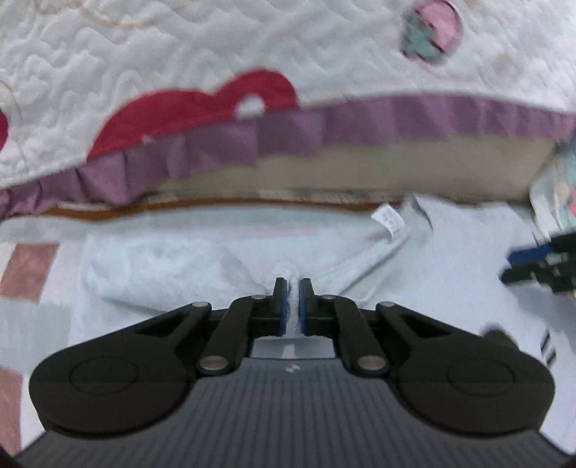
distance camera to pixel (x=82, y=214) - 21.0 cm
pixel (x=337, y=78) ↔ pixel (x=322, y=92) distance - 1.8 cm
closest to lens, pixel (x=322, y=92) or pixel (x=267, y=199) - pixel (x=322, y=92)
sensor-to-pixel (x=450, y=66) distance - 19.3 cm
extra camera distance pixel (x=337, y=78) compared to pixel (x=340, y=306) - 10.1 cm
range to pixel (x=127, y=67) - 15.5 cm
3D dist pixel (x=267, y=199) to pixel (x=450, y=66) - 23.0 cm
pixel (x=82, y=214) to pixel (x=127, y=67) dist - 15.0 cm
